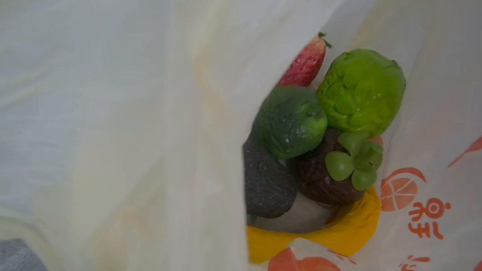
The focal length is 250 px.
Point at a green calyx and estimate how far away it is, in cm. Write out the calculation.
Location: (358, 163)
Opposite edges: (346, 179), (365, 133)
Size in the image = √((365 - 346)² + (179 - 133)²) = 50 px
Physical size ≈ 3.9 cm
Distance = focal length · physical size / size in the image = 250 · 3.9 / 50 = 19.5 cm
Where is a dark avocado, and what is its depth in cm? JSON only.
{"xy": [270, 183], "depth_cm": 18.0}
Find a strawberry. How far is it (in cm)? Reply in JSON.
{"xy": [304, 69], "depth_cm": 20.5}
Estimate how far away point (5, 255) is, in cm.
17.4
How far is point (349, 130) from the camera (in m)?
0.19
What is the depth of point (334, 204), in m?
0.20
